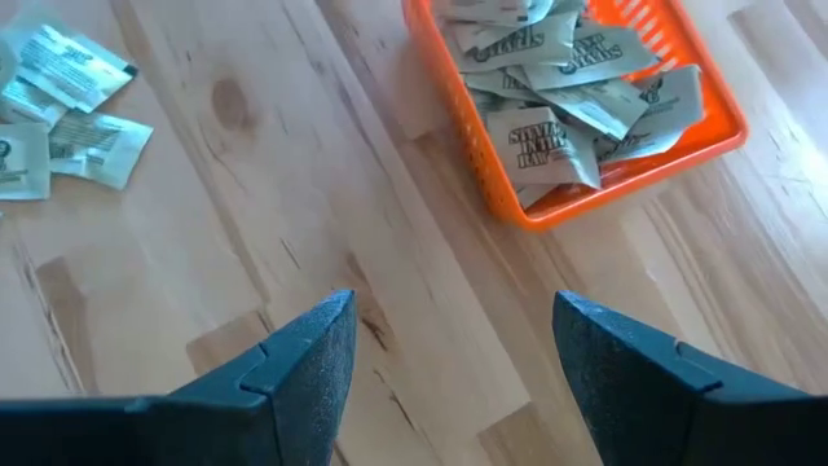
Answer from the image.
Gripper pointing at the orange bin at (634, 175) with under 4 centimetres of offset from its axis? Answer yes or no. no
Gripper pointing at the sweetener packet at (545, 150) with under 4 centimetres of offset from its axis? Answer yes or no. no
How far must the end effector travel sideways and vertically to aim directly at the top packet at (70, 66)? Use a full sentence. Pointing the fingers straight at the top packet at (70, 66) calls for a shift of 18.6 centimetres left and 6.1 centimetres up.
The sweetener packet at (545, 150) — depth? Use a full sentence. The sweetener packet at (545, 150) is at a depth of 19.1 centimetres.
Would a 10 centimetres advance of the TCP along its approach vector fall short of the orange bin at (634, 175)? Answer yes or no. no
Tell me how much farther the gripper must advance to line up with the top packet at (70, 66). Use a full sentence. Measured along the approach axis, the fingertips are short of the top packet at (70, 66) by 12.9 centimetres.
